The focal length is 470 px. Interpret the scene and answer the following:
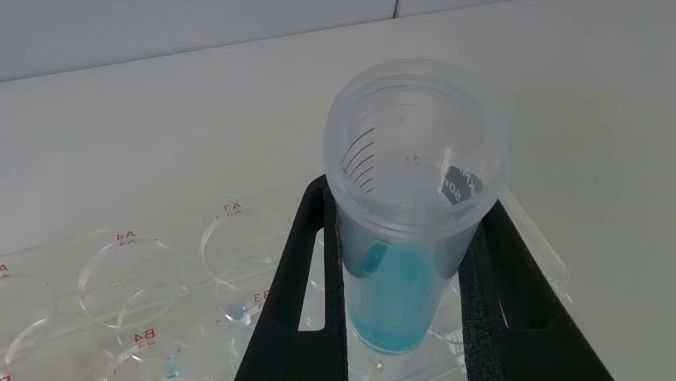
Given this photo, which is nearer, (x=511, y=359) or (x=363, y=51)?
(x=511, y=359)

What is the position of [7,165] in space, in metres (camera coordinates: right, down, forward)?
(-0.181, -0.014, 0.262)

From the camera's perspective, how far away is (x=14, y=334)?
0.206 m

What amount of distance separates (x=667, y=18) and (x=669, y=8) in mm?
20

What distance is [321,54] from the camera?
33.8 centimetres

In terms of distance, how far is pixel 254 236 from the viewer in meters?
0.243

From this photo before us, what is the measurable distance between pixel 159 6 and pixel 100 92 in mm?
65

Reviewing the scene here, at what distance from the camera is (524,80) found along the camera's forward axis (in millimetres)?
344

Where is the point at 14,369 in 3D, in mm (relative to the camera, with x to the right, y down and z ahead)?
(-134, 74, 195)

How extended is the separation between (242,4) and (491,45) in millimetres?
192

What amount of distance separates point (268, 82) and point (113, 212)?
0.425 ft

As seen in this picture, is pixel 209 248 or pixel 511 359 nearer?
pixel 511 359

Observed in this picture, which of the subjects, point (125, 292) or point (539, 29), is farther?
point (539, 29)

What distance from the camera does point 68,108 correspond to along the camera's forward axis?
289mm

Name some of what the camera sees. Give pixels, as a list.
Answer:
- clear many-holed rack (118, 285)

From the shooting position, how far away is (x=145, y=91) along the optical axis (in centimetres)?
30.2

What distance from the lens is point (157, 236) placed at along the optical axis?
0.793ft

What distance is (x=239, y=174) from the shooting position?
0.270m
